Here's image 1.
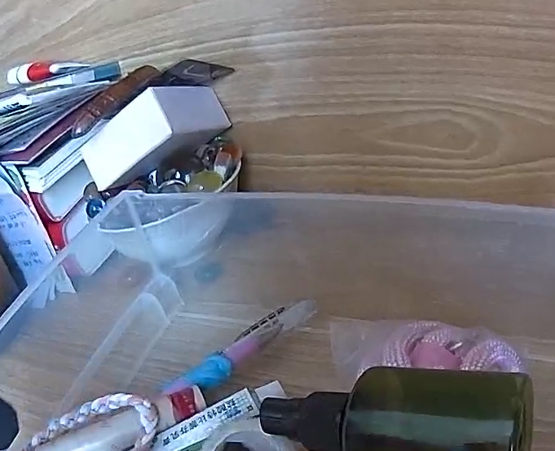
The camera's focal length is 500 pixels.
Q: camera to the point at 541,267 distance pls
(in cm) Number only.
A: 19.6
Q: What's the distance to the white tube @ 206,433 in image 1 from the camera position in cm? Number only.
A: 19.6
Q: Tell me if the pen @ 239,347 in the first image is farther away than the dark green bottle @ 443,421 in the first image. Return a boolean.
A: true
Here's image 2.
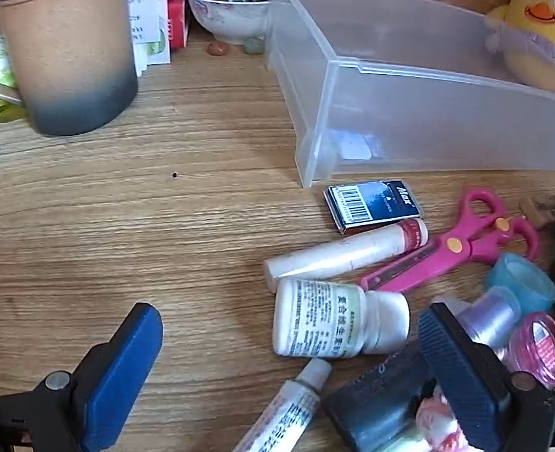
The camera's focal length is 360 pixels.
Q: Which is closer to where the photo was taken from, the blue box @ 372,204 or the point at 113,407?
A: point at 113,407
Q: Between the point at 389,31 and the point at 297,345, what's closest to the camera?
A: point at 297,345
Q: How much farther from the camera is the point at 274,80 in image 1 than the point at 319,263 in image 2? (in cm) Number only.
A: 17.4
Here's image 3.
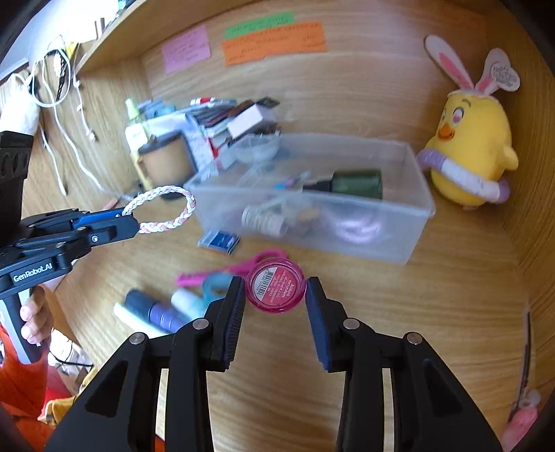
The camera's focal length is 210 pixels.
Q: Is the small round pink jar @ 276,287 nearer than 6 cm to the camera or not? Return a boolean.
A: false
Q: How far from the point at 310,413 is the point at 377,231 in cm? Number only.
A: 16.2
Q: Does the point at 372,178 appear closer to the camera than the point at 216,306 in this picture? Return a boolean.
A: false
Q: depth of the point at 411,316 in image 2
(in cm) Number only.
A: 15.2
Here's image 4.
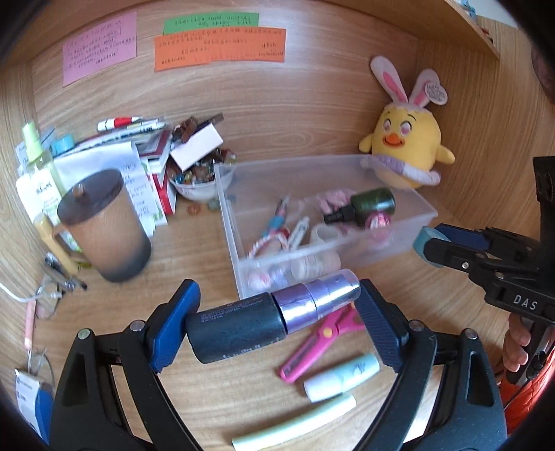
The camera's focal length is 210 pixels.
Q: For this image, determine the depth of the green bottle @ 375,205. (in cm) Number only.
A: 24.2
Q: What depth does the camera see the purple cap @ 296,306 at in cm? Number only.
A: 9.1
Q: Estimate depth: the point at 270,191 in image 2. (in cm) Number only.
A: 19.2
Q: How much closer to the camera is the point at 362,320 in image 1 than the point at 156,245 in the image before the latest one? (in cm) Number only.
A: 5.7
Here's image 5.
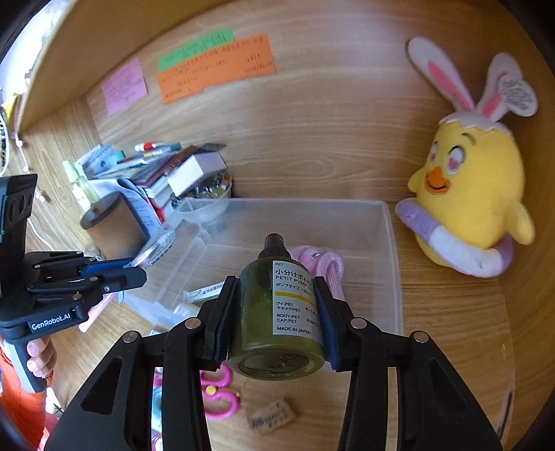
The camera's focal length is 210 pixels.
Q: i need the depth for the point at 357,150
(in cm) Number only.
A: 27.9
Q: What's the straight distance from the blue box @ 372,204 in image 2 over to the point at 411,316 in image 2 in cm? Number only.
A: 6.2
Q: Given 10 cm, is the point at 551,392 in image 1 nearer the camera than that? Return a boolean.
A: false
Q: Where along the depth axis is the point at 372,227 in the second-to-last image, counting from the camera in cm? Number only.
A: 23.1
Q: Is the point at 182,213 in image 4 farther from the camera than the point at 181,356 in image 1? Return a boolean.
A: true
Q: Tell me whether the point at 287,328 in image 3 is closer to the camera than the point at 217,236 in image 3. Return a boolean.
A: true
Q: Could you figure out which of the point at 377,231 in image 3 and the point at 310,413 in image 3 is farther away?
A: point at 377,231 in image 3
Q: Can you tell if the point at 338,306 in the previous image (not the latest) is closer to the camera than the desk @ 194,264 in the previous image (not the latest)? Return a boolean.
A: true
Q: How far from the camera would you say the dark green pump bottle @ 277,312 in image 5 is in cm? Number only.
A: 7.9
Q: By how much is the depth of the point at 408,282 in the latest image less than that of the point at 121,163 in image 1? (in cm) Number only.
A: 10.1
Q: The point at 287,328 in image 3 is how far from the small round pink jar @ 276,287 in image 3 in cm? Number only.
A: 7.6
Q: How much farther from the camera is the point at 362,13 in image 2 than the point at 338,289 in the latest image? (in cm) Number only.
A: 6.8
